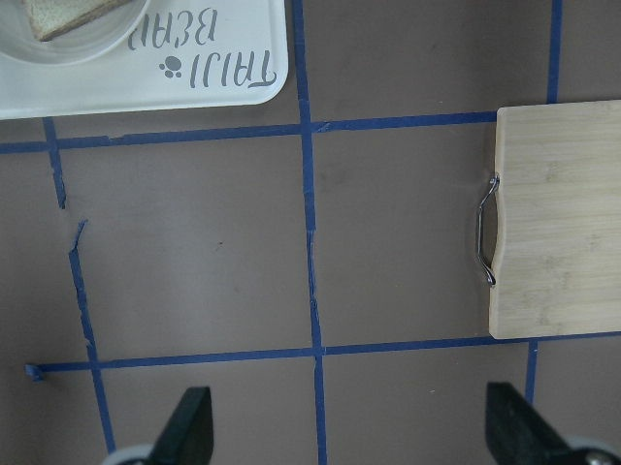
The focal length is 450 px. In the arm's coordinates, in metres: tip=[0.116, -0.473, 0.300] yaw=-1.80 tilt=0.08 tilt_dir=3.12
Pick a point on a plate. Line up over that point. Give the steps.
Plate: pixel (87, 43)
Spot straight below the gripper: (320, 233)
Gap right in the image ~ -0.209 m
Gap up in the image ~ 0.184 m
Image right, in the arm's axes = (cos(yaw), sin(yaw)) = (cos(-1.80), sin(-1.80)) = (-0.227, -0.974)
Image up, in the arm's axes = (-sin(yaw), cos(yaw)) = (0.974, -0.227)
Move = gap right * image right + gap up * image up = -0.209 * (-0.227, -0.974) + 0.184 * (0.974, -0.227) = (0.227, 0.162) m
Goal = tip + move = (0.116, -0.473) + (0.227, 0.162) = (0.343, -0.311) m
Distance to move = sqrt(0.227**2 + 0.162**2) = 0.279 m
Lined up before moving (within 0.02 m)? 0.279 >= 0.02, so no
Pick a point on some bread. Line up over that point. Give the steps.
Bread: pixel (52, 18)
Spot straight below the gripper: (320, 233)
Gap right in the image ~ -0.228 m
Gap up in the image ~ 0.200 m
Image right, in the arm's axes = (cos(yaw), sin(yaw)) = (cos(-1.80), sin(-1.80)) = (-0.227, -0.974)
Image up, in the arm's axes = (-sin(yaw), cos(yaw)) = (0.974, -0.227)
Move = gap right * image right + gap up * image up = -0.228 * (-0.227, -0.974) + 0.200 * (0.974, -0.227) = (0.247, 0.177) m
Goal = tip + move = (0.116, -0.473) + (0.247, 0.177) = (0.363, -0.296) m
Distance to move = sqrt(0.247**2 + 0.177**2) = 0.304 m
Lined up before moving (within 0.02 m)? 0.304 >= 0.02, so no
